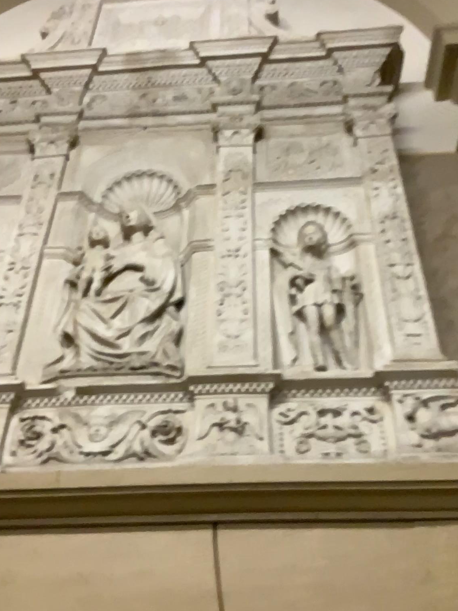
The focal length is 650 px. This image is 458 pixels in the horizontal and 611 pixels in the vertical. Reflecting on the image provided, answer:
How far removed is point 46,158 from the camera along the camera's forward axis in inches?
110

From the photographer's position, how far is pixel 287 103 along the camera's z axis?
2.87 metres

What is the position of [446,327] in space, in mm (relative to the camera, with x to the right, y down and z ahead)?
(762, 75, 2275)

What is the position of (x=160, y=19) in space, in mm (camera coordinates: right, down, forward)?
(-346, -1443, 3267)

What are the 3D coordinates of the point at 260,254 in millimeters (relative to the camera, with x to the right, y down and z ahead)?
(111, -183, 2337)

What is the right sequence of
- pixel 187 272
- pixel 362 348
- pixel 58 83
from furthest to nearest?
pixel 58 83 → pixel 187 272 → pixel 362 348

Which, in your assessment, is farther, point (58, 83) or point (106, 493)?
point (58, 83)

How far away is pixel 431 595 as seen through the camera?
154cm

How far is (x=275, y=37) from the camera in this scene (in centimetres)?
302

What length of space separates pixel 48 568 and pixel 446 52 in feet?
8.74

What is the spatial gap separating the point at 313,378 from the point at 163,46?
1873 millimetres

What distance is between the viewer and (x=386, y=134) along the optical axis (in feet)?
8.68

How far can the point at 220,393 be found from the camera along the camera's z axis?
194cm

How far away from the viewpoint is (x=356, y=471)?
1.64 metres

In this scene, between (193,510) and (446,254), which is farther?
(446,254)

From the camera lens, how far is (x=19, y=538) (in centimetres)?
171

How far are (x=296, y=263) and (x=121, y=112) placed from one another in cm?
117

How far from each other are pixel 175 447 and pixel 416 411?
69cm

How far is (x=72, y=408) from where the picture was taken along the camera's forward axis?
196 cm

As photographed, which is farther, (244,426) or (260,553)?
(244,426)

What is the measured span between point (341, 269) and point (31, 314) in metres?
1.09

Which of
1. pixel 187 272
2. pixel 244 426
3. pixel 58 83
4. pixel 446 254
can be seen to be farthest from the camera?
pixel 58 83

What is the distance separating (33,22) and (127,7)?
53cm
